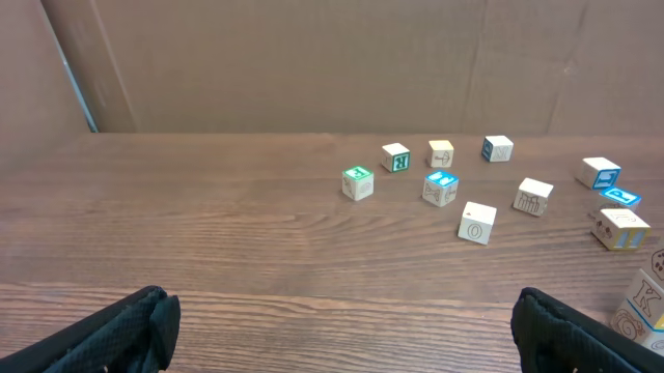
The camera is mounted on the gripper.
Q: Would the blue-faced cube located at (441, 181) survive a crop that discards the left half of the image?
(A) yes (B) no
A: (A)
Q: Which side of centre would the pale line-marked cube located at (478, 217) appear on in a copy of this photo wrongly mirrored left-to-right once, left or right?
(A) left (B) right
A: (A)
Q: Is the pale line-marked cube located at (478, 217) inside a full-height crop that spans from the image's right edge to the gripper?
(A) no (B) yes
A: (B)
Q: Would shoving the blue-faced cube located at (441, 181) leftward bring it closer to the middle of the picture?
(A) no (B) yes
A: (B)
